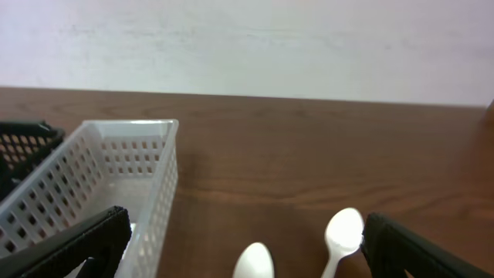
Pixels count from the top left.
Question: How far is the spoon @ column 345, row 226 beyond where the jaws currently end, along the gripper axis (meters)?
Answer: The spoon @ column 345, row 226 is 0.147 m ahead.

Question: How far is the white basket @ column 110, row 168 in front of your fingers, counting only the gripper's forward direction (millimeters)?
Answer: 233 mm from the fingertips.

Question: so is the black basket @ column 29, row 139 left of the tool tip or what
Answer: yes

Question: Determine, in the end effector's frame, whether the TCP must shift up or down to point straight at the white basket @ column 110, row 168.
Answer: Shift down.

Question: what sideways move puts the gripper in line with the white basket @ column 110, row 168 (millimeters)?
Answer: My estimate is 193 mm to the left.

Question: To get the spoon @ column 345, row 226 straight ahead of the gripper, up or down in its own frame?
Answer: Shift down.

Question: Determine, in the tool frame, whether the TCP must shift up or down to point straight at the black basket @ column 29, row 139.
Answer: The gripper should go down.

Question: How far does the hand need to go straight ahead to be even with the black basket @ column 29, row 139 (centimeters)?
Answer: I'd say 21.5 cm.

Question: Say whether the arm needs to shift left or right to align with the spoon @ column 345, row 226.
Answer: Right, judging by the image.

